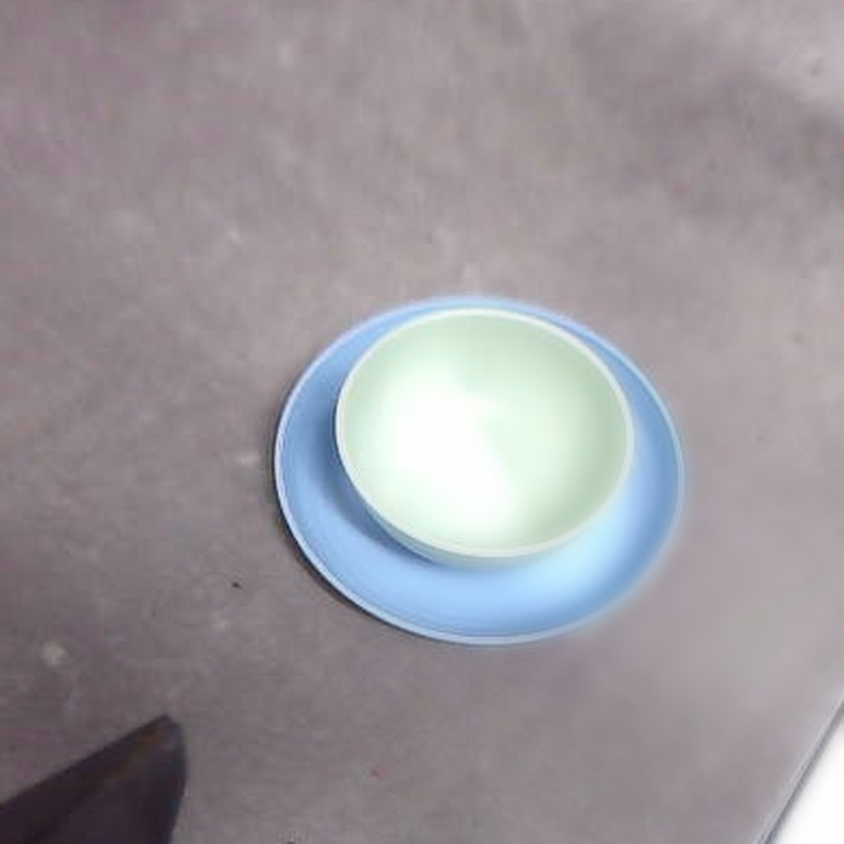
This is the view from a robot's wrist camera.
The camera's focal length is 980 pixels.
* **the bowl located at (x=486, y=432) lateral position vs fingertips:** 3.5 cm left.
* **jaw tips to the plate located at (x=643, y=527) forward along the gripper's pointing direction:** 34.9 cm.
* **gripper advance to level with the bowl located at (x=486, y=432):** 38.0 cm.
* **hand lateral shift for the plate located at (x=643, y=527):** 4.5 cm right.
